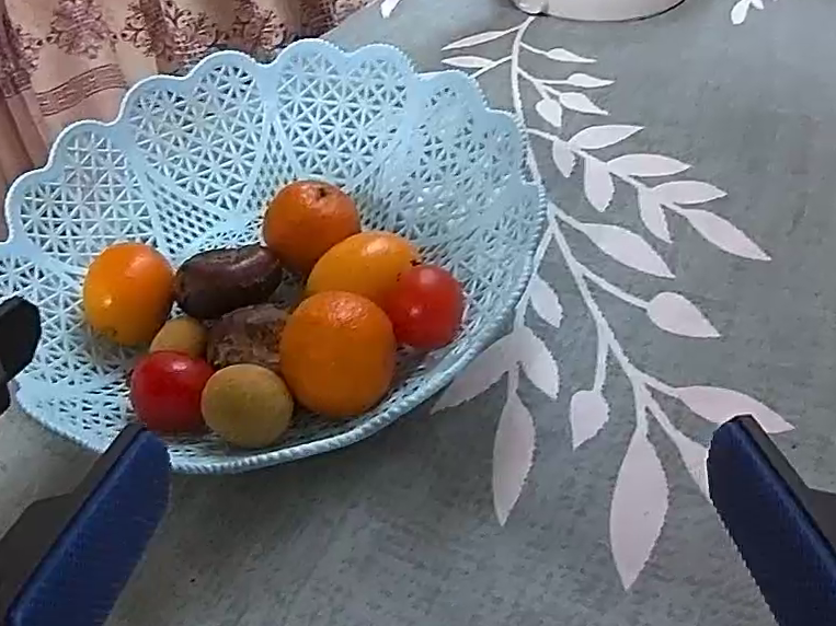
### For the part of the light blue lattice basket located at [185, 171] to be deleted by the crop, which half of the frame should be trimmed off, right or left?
left

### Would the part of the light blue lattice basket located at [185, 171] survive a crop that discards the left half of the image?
no

